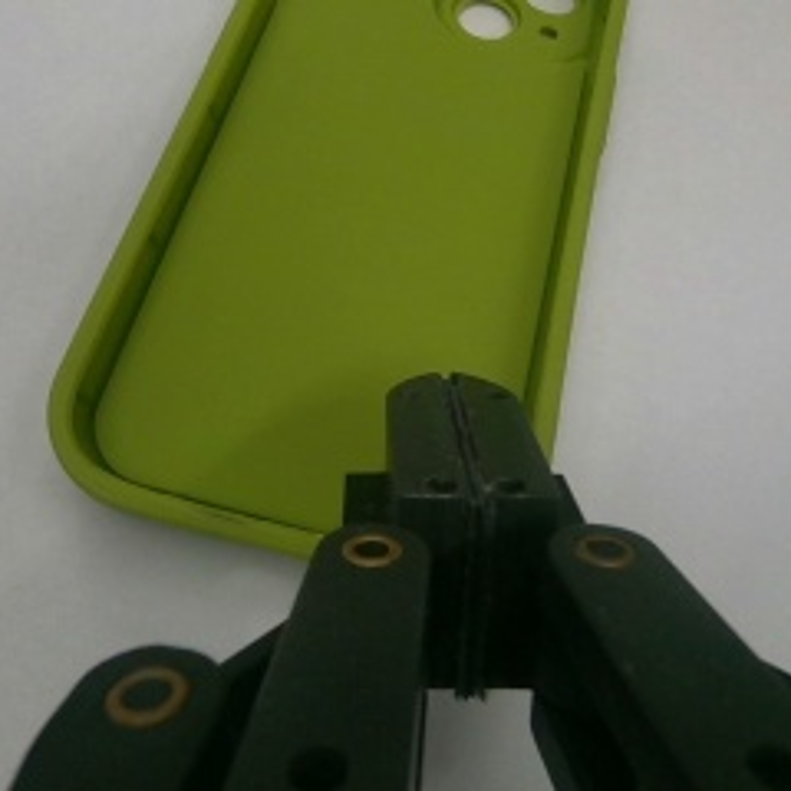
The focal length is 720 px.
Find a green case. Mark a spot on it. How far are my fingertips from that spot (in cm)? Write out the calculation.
Where the fingertips would meet: pixel (434, 442), depth ~ 11.4 cm
Green case: pixel (351, 252), depth ~ 12.2 cm
Ahead = object depth - fingertip depth = 12.2 - 11.4 = 0.8 cm
Right of the fingertips ~ -1.3 cm
Down from the fingertips ~ -3.2 cm
Distance = sqrt(ahead**2 + right**2 + down**2) = sqrt(0.8**2 + (-1.3)**2 + (-3.2)**2) = 3.5 cm
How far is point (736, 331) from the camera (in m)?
0.14
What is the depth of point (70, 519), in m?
0.11
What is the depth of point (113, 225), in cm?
12.9
